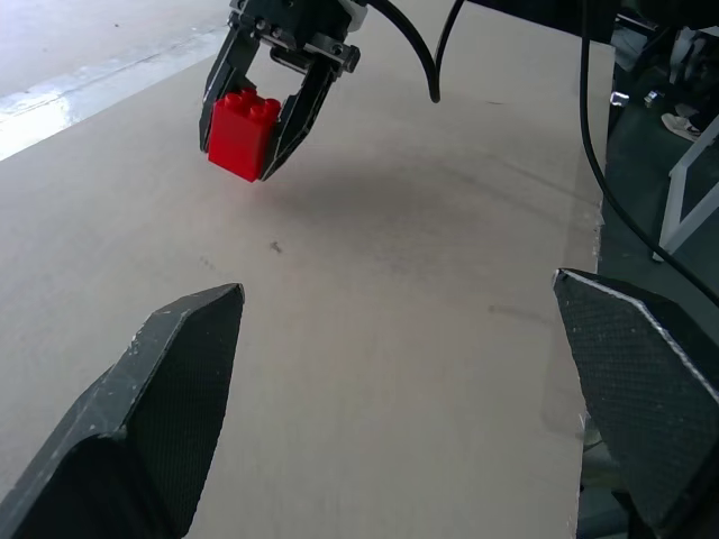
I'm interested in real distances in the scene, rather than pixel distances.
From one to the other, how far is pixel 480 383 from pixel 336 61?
7.63 inches

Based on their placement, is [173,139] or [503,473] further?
[173,139]

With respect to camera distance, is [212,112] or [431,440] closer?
[431,440]

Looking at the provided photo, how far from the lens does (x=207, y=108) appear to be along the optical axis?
26.6 cm

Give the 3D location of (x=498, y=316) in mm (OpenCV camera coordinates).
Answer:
(74, 24, 236)

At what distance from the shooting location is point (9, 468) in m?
0.157

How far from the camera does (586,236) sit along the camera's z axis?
0.962 ft

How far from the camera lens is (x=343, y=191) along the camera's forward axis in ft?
0.959

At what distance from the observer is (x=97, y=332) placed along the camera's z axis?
19.8cm

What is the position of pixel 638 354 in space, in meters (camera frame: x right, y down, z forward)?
(0.045, 0.013, 0.071)

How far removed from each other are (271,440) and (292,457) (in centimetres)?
1.1

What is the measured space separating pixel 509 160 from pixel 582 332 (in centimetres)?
28.6

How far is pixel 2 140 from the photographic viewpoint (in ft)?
0.927

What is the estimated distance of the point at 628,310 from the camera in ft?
0.244

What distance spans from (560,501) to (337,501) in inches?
3.49

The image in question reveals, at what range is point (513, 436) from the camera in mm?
190

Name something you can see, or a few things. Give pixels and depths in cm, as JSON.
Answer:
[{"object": "red cube", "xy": [245, 134], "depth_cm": 25.7}]
